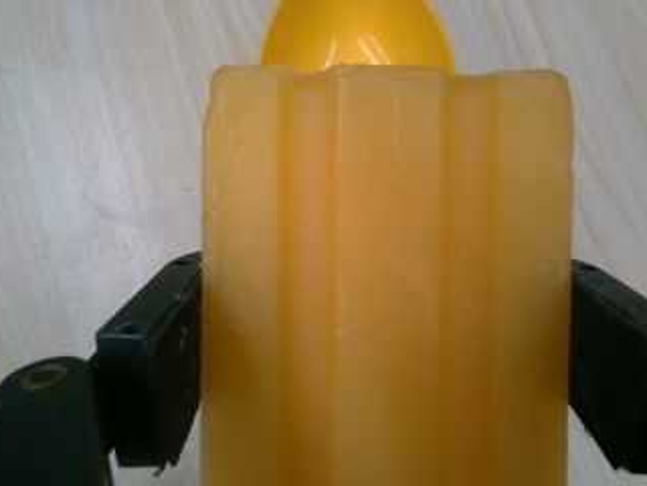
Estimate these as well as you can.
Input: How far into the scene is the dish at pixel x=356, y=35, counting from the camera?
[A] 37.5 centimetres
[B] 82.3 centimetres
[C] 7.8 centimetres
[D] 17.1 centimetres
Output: D
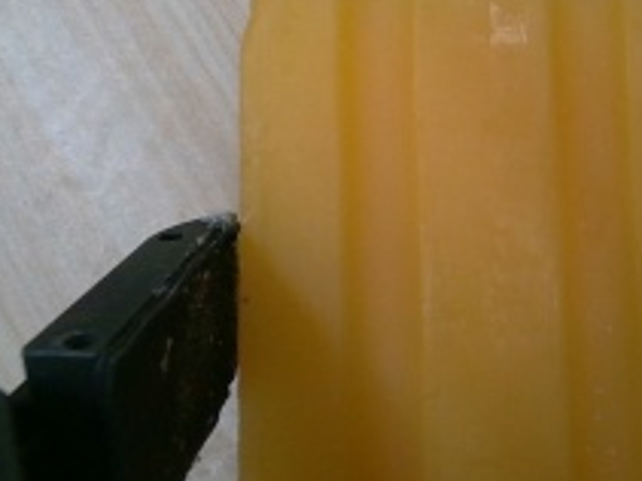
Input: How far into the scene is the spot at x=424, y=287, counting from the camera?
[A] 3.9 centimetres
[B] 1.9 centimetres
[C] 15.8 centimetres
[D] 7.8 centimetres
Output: D
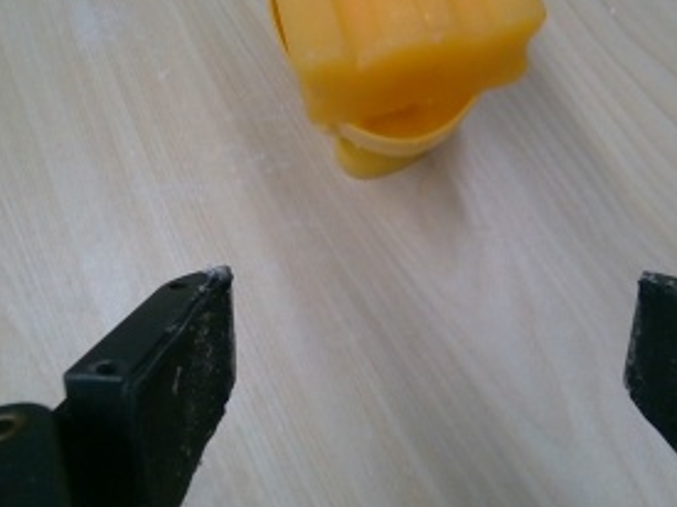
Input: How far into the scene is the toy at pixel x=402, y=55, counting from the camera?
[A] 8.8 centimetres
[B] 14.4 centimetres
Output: B
